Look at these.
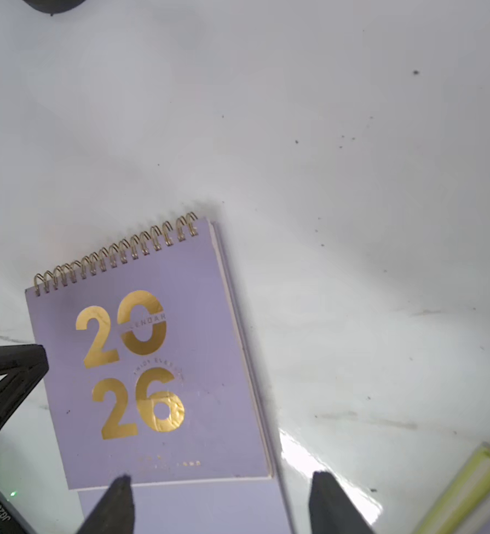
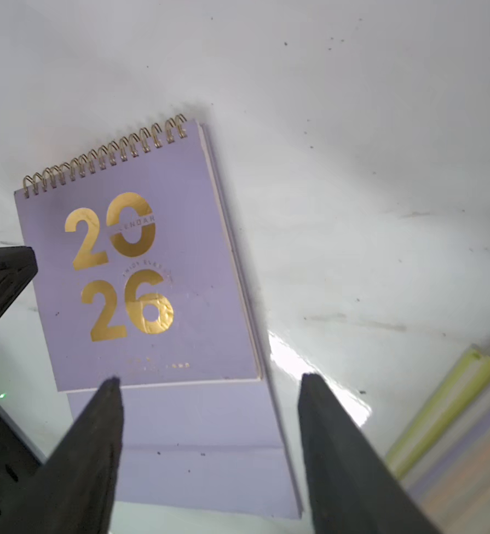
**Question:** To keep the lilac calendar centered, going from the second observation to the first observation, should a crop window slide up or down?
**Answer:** down

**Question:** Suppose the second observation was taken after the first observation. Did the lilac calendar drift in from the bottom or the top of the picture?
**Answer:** the bottom

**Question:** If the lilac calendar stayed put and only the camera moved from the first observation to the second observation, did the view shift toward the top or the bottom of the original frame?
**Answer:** the bottom

